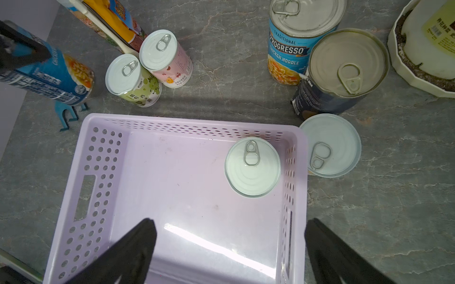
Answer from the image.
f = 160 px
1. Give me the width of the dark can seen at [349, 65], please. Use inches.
approx. 2.9 in
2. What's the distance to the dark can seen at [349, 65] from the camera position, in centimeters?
approx. 16.7 cm
